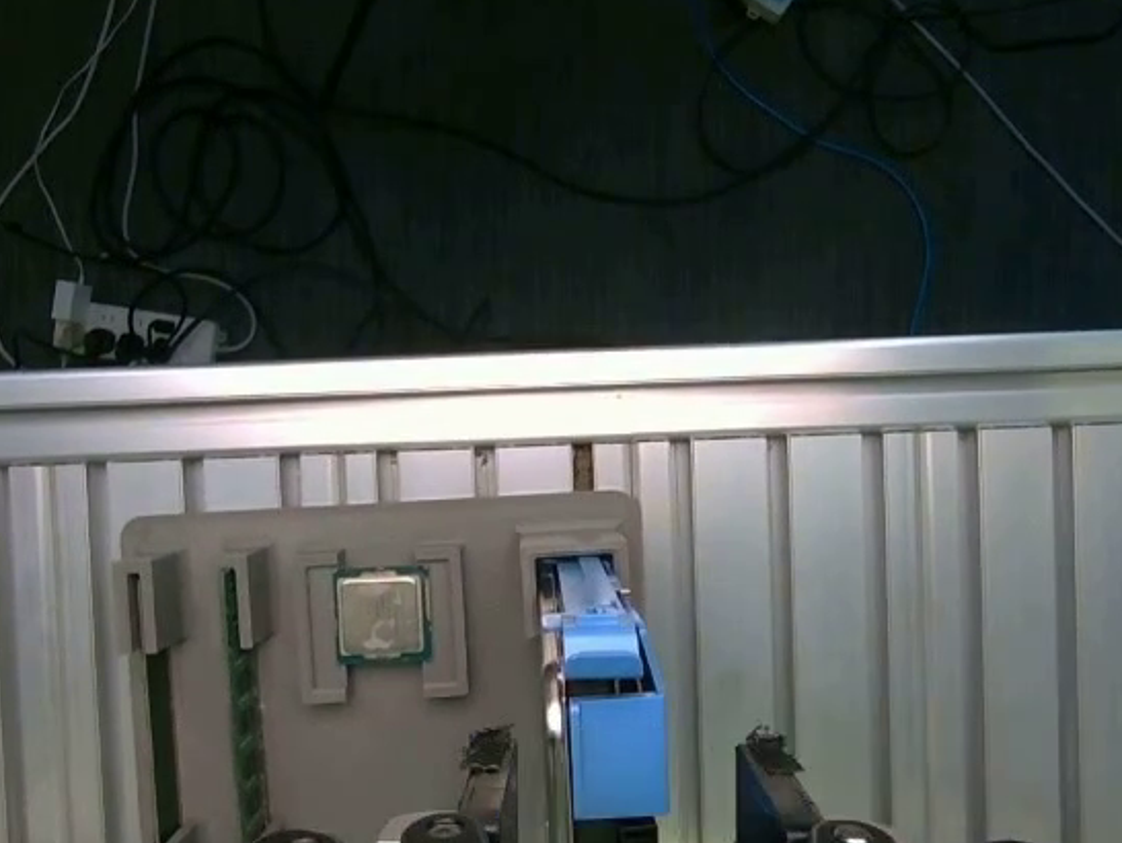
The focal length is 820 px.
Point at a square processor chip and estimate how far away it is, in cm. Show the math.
Pixel: (381, 603)
Opposite edges: (382, 568), (382, 661)
Size in pixels = 661 - 568 = 93 px
Real size ≈ 3.6 cm
Distance = focal length * real size / size in pixels = 820 * 3.6 / 93 = 31.7 cm
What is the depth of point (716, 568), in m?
0.330
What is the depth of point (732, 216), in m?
1.135
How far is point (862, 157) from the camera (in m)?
1.137
